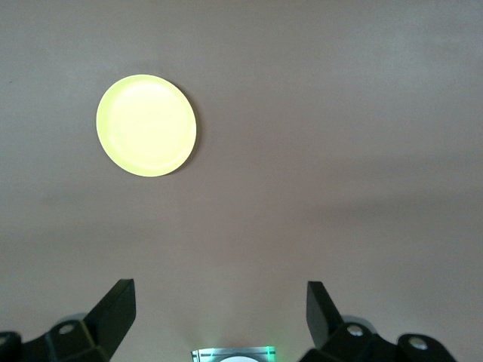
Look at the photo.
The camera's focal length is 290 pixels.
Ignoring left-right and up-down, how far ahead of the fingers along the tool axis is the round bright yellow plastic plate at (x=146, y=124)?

around 39.7 centimeters

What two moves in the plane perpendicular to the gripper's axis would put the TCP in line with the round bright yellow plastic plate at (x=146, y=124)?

left 16.5 centimeters, up 12.3 centimeters

